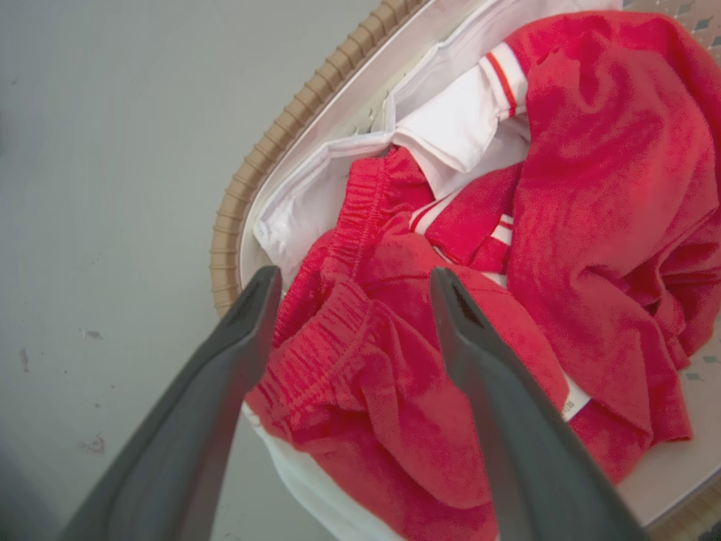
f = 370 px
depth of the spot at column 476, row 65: 19.7 cm.
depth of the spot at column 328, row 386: 11.0 cm.
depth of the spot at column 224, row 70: 29.7 cm.
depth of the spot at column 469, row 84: 19.5 cm.
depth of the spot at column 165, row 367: 30.6 cm.
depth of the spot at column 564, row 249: 16.3 cm.
